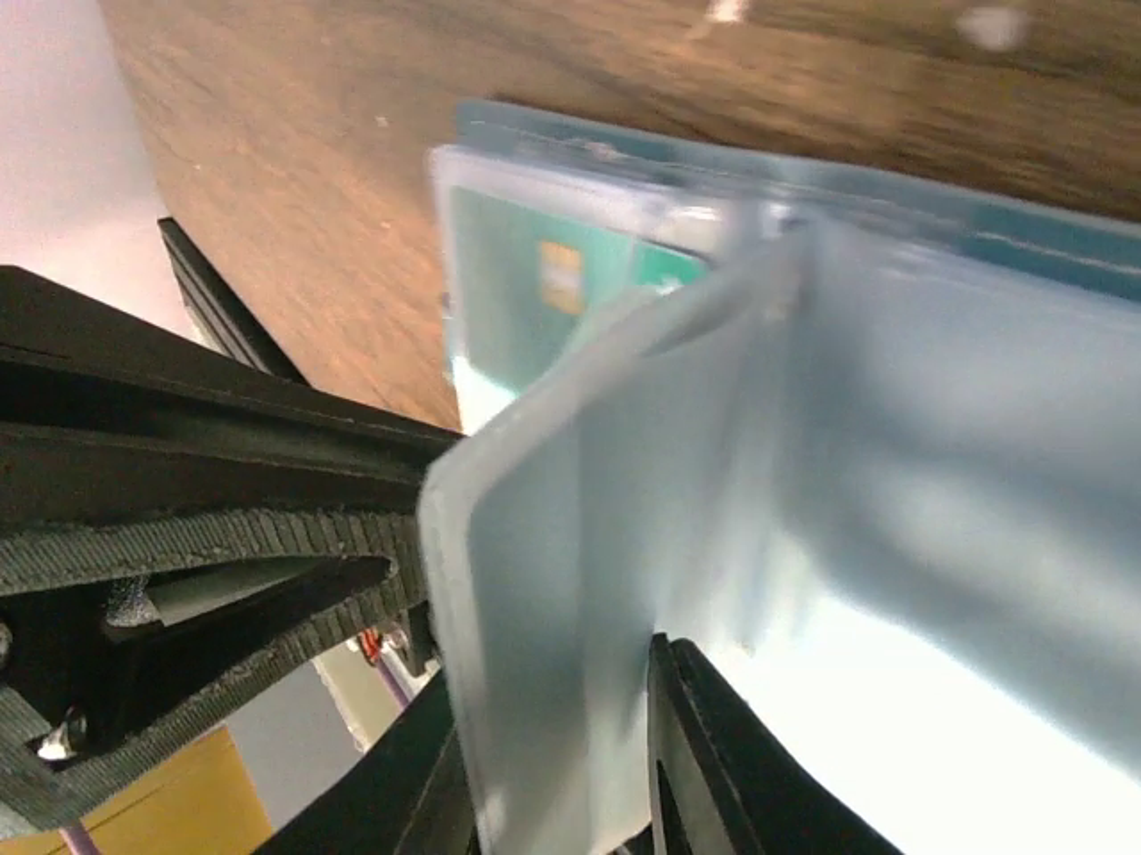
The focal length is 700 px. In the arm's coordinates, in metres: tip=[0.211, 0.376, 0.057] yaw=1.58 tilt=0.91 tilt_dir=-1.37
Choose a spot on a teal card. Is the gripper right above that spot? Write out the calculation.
Teal card: pixel (532, 268)
Going straight down, the gripper lands at: (730, 578)
Offset right in the picture ≈ -0.047 m
Offset up in the picture ≈ 0.038 m
Picture right, in the arm's axes = (cos(yaw), sin(yaw)) = (cos(1.58), sin(1.58)) = (-0.009, 1.000)
Picture up, in the arm's axes = (-sin(yaw), cos(yaw)) = (-1.000, -0.009)
Move = offset right × picture right + offset up × picture up = -0.047 × (-0.009, 1.000) + 0.038 × (-1.000, -0.009) = (-0.038, -0.047) m
Goal = tip + move = (0.211, 0.376) + (-0.038, -0.047) = (0.173, 0.329) m
Distance to move = √((-0.038)² + (-0.047)²) = 0.060 m
Lined up (within 0.02 m)? 0.060 ≥ 0.02, so no
